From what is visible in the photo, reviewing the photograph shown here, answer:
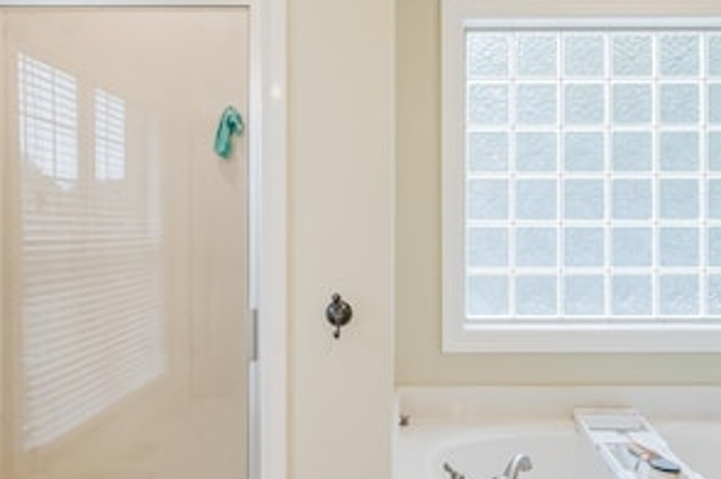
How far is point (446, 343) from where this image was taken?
247 cm

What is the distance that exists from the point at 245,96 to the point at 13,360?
93 centimetres

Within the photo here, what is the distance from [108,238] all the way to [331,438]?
0.82 m

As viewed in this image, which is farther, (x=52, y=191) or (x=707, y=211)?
(x=707, y=211)

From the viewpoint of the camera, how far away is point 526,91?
8.41ft

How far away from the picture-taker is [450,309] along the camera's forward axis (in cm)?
246

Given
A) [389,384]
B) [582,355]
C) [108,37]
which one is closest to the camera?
[389,384]

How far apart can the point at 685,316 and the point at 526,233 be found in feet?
2.27

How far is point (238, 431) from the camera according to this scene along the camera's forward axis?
1692 mm

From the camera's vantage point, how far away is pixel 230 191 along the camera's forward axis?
1745mm

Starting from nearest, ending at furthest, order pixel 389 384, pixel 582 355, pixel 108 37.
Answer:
pixel 389 384
pixel 108 37
pixel 582 355

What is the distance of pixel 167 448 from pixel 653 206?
190cm

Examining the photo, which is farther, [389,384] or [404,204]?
[404,204]

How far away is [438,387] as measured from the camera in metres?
2.47

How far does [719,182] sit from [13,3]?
2.37 m

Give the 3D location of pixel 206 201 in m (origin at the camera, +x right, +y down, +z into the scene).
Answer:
(-0.38, -0.10, 1.79)

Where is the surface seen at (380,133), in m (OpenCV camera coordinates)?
(0.05, -0.24, 1.53)

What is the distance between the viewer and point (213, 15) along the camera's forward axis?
1726mm

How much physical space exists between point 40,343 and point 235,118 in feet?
2.62

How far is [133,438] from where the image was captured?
1890mm

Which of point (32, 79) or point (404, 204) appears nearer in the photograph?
point (32, 79)

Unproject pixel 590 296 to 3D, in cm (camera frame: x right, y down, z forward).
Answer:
(90, 22, 254)

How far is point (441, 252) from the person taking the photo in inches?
97.3
